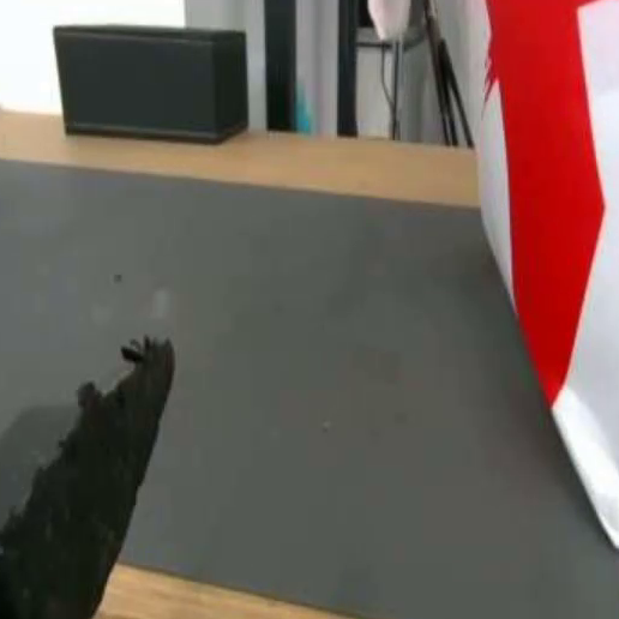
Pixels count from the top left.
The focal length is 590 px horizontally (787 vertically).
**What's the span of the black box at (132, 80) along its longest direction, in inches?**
It's about 9 in long.

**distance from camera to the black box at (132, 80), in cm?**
It's roughly 71 cm from the lens.

